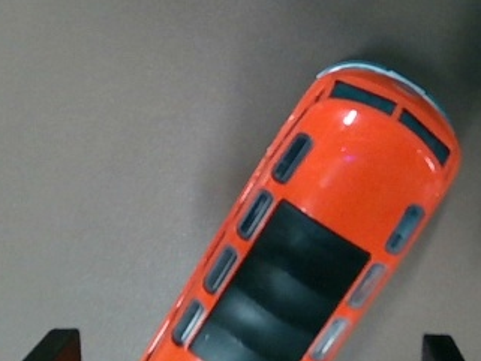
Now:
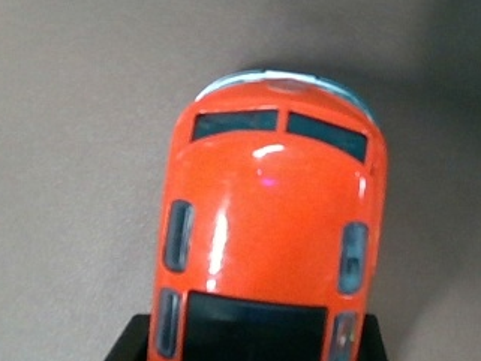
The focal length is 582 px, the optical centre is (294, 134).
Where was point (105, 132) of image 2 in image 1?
[123, 94]
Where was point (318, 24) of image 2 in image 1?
out of view
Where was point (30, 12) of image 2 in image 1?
[57, 0]
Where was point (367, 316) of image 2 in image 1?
on the gripper
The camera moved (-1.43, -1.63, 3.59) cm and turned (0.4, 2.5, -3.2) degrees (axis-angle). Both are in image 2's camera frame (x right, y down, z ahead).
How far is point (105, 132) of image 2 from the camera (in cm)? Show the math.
Match in image 1: (123, 94)
Lens distortion: small
Without the rotation = (123, 94) rotated by (-0.4, -2.5, 3.2) degrees = (98, 87)
Shift in y = 87 - 132 = -45 px
Pixels from centre = 87 - 134 = -47 px
Depth = (focal length * move down - pixels from centre * move ahead) / shift = (582 * (-1.63) - (-47) * 3.59) / (-45) = (-948.66 - (-168.73)) / (-45) = -779.93 / (-45) = 17.3 cm
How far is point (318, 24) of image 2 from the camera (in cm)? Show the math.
Match in image 1: out of view, so can't triangulate
Estimated depth ≈ 16.3 cm
